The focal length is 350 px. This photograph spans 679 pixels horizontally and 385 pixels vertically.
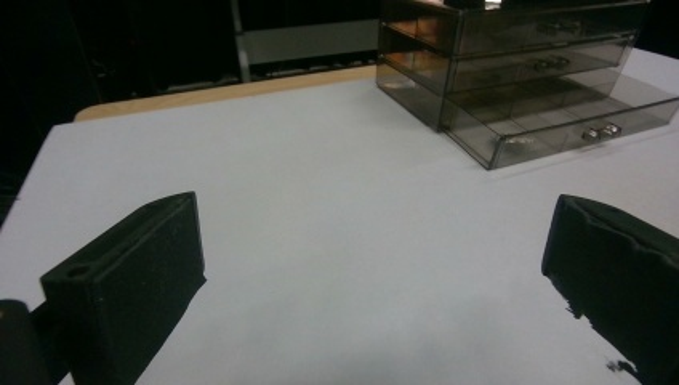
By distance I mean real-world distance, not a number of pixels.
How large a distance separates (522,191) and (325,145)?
0.546ft

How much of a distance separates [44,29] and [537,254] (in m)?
1.399

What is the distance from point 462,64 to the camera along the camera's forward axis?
11.65 inches

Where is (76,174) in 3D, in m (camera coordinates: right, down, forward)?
(-0.219, -0.016, 0.286)

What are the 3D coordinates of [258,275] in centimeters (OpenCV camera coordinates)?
(-4.7, 4.8, 20.2)

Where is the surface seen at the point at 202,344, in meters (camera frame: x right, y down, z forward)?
(-0.067, 0.074, 0.170)

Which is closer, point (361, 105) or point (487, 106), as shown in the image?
point (487, 106)

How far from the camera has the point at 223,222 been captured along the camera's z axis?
238 millimetres

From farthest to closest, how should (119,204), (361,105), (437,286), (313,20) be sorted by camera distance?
(313,20), (361,105), (119,204), (437,286)

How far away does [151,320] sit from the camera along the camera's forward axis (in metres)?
0.068

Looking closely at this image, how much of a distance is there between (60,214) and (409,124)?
30.0 centimetres

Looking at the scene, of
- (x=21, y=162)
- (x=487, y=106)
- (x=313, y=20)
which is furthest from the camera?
(x=313, y=20)

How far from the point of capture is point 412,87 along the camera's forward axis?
35.0cm

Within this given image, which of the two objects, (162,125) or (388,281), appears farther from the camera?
(162,125)

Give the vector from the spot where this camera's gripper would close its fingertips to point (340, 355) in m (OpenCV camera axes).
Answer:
(-0.009, 0.070, 0.051)

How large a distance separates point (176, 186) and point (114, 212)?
0.149 feet

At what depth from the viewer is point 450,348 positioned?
0.167 metres

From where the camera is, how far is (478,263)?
0.208m

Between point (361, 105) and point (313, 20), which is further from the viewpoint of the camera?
point (313, 20)

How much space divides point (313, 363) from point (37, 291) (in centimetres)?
16.3

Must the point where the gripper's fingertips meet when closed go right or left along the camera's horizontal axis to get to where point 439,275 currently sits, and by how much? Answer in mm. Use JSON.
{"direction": "right", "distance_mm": 48}

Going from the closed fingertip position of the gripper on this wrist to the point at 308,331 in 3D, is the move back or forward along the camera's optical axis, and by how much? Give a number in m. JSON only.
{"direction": "forward", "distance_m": 0.061}

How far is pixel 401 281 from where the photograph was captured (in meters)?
0.198

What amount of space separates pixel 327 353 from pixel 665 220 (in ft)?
0.810

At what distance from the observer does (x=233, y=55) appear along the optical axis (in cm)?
178.0

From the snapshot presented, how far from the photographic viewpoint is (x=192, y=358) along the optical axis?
16.4 centimetres

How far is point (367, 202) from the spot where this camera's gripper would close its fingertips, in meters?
0.140
